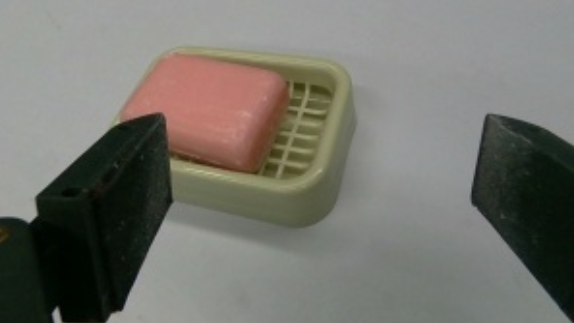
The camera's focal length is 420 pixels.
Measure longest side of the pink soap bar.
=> Looks like 7.7 cm.
